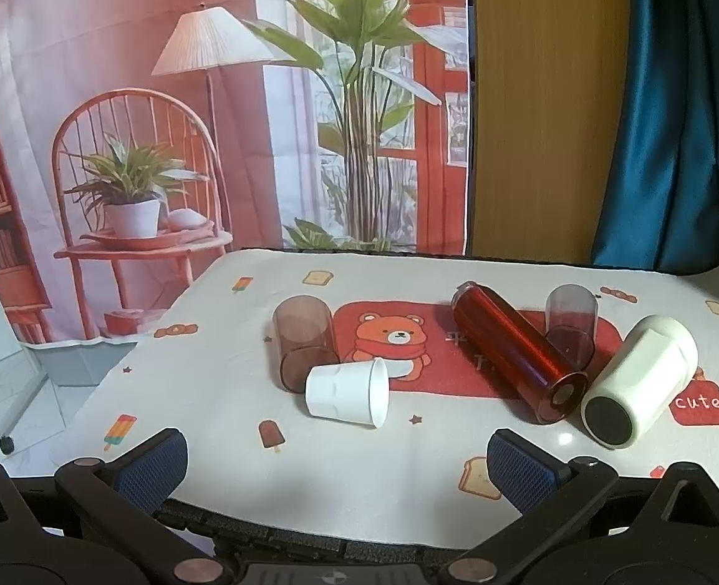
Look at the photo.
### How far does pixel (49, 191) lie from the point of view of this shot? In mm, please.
878

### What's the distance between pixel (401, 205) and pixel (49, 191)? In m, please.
0.790

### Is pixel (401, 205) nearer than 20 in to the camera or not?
No.

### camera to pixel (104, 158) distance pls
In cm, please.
85.5

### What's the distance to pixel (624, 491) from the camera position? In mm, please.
83

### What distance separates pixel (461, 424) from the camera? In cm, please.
42.8

